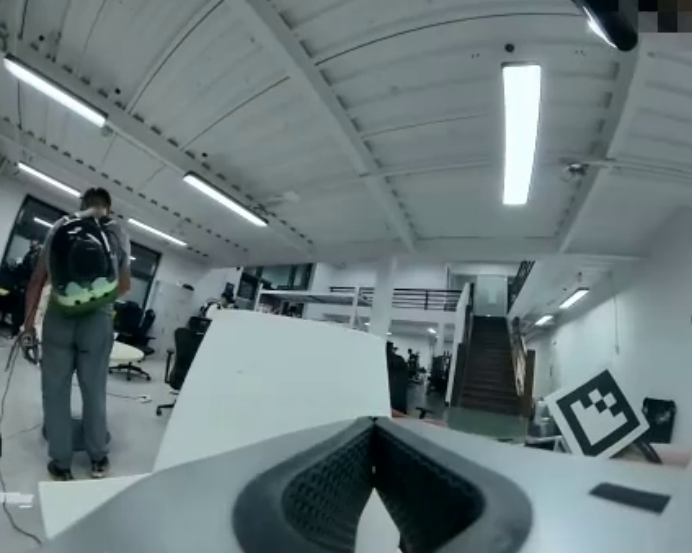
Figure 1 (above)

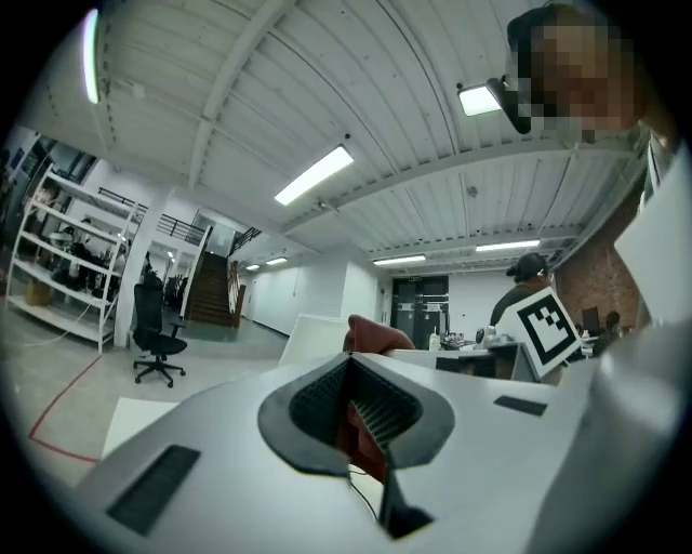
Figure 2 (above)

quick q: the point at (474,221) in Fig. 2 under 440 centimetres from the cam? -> yes
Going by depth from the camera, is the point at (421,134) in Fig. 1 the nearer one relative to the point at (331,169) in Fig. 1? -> yes
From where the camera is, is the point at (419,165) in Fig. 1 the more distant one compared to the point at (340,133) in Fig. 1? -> yes
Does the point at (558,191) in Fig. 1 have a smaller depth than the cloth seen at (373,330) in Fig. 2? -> no
